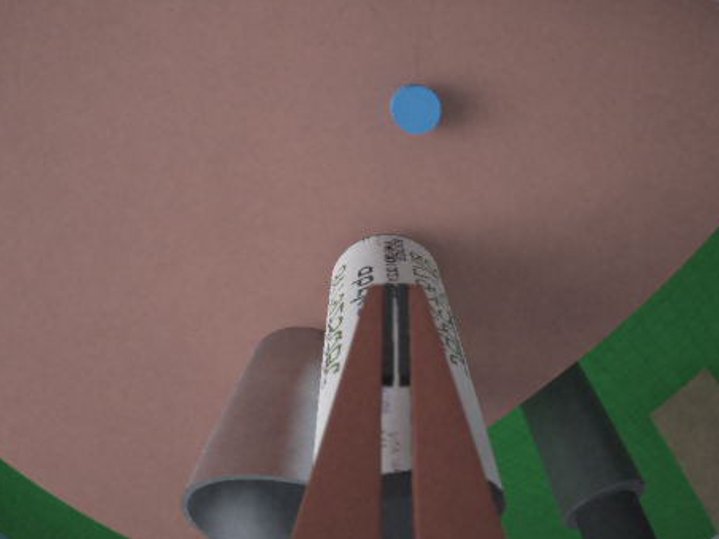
Question: my fingertips and the cup at (261, 449): how far apart? (Unit: inches)
Answer: 3.5

Question: With 2.8 in more along my pointing direction, would I still be short of the cap at (415, 108)? Reply YES or NO.
Answer: YES.

Question: Tell me the sideways distance I'd have to cover to line up with the cap at (415, 108). (Unit: inches) Count right as positive.
Answer: 0.4

Question: What is the depth gap between the gripper fingertips and pixel (121, 65), along the approach direction only? (Unit: inches)
Answer: 4.2

